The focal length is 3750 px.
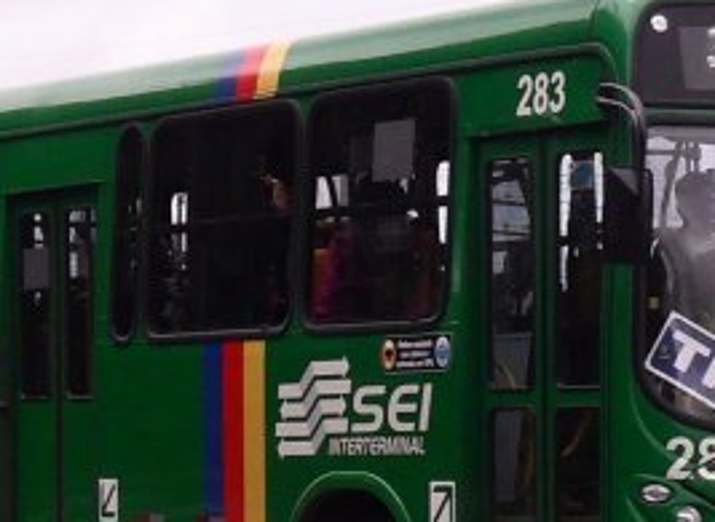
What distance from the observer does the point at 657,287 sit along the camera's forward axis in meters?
15.3

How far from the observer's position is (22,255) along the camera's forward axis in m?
19.9

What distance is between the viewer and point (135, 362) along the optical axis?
1882 cm

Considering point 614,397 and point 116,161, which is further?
point 116,161

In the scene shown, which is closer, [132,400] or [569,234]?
[569,234]

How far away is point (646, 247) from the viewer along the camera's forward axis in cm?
1512

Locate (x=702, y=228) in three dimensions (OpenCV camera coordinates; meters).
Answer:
(1.42, -0.13, 15.41)

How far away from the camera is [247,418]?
17.8m

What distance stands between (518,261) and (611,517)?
4.23 feet

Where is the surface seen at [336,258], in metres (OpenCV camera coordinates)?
(-0.10, -0.01, 17.17)

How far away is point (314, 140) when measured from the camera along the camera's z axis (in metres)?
17.4

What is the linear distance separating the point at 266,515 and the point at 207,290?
1.22 m

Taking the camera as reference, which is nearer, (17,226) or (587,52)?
(587,52)

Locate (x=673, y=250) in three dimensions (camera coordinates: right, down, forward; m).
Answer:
(1.29, -0.04, 15.33)

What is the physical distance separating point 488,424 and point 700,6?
2040 millimetres

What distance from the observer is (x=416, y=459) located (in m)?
16.6

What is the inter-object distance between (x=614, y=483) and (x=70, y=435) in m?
4.82

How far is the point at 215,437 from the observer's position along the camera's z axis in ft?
59.6

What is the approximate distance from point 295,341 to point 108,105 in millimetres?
2439

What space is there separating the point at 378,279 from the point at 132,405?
8.05ft

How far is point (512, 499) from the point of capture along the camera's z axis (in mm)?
16063
